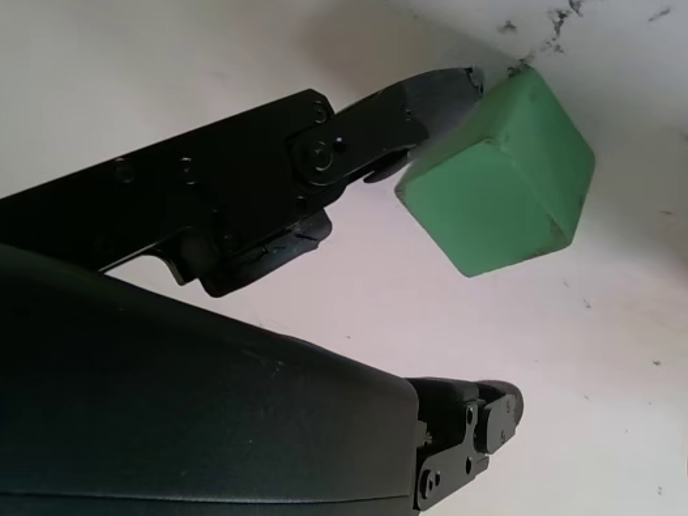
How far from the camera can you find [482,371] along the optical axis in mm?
322

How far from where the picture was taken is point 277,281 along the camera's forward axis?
14.82 inches

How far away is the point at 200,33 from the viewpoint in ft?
0.822

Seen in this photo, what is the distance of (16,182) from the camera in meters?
0.499

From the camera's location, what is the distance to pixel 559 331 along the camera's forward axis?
10.37 inches

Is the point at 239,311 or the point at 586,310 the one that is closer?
the point at 586,310

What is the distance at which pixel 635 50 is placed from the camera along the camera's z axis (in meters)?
0.160

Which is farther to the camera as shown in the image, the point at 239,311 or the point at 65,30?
the point at 239,311

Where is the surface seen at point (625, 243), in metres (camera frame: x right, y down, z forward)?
(0.119, -0.006, 0.208)

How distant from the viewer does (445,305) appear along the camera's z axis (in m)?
0.296

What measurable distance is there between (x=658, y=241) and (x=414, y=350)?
18.0 centimetres

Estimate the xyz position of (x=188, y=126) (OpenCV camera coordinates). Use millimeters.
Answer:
(-91, -77, 306)

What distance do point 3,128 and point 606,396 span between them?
1.602 ft

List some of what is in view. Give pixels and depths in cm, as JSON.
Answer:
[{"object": "green block", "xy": [495, 183], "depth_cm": 16.3}]

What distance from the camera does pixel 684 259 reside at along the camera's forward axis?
0.200 metres

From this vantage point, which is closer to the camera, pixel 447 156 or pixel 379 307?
pixel 447 156

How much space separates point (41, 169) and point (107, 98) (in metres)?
0.168

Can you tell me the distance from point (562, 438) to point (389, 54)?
26.6 centimetres
